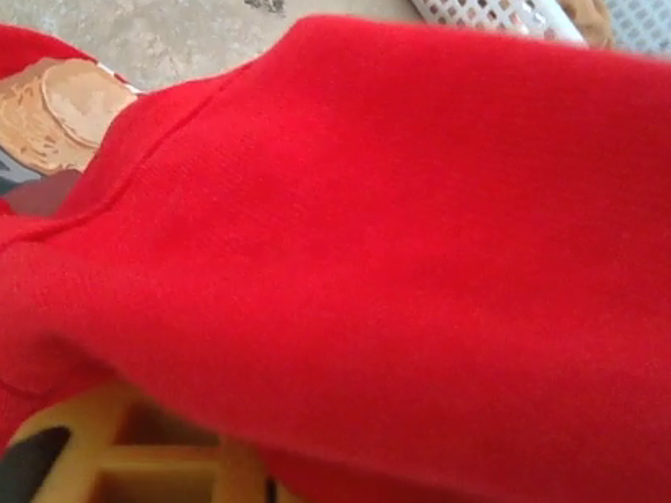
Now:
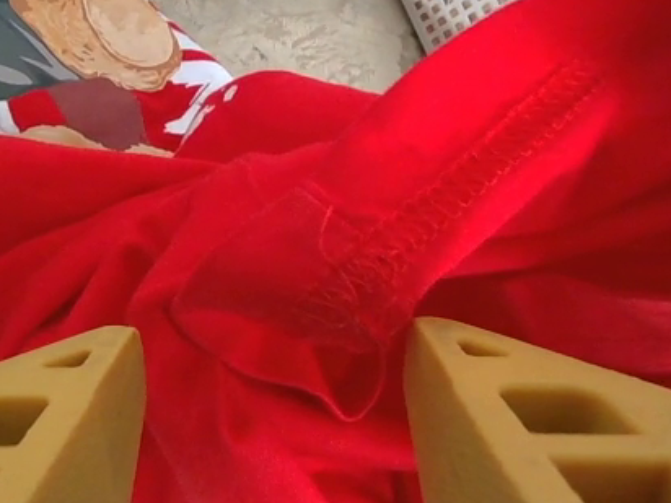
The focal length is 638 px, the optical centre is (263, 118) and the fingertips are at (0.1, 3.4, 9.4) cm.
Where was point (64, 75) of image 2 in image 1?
[23, 177]
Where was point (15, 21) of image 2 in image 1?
out of view
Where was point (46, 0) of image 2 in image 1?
[1, 98]
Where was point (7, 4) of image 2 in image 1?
out of view
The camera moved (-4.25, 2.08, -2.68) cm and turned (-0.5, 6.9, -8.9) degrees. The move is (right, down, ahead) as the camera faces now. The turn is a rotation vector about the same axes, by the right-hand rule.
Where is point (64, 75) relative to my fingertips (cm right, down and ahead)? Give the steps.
Match in image 1: (23, 177)
Lens distortion: small
Corrected for the turn = (23, 177) rotated by (0.5, -6.9, 8.9) degrees = (-75, 128)
Parallax in x = -75 - 64 = -139 px
Pixels from centre = -75 - 263 = -338 px
Depth = (focal length * move right - pixels from centre * move ahead) / parallax = (638 * (-4.25) - (-338) * (-2.68)) / (-139) = (-2711.5 - 905.84) / (-139) = -3617.34 / (-139) = 26.0 cm
Right of the camera = (x - centre x) * depth / focal length = (64 - 263) * 26.0 / 638 = -8.1 cm
Down from the camera = (y - centre y) * depth / focal length = (75 - 118) * 26.0 / 638 = -1.8 cm
Offset = (right, down, depth) - fingertips = (-8.1, -1.8, 26.0) - (0.1, 3.4, 9.4) = (-8.2, -5.2, 16.6) cm
Between the fingers? no
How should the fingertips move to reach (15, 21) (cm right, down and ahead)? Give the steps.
Match in image 1: out of view, so can't triangulate
Estimated depth ≈ 25.6 cm
Right of the camera = (x - centre x) * depth / focal length = (15 - 263) * 25.6 / 638 = -10.0 cm
Down from the camera = (y - centre y) * depth / focal length = (21 - 118) * 25.6 / 638 = -3.9 cm
Offset = (right, down, depth) - fingertips = (-10.0, -3.9, 25.6) - (0.1, 3.4, 9.4) = (-10.1, -7.3, 16.2) cm
Between the fingers? no
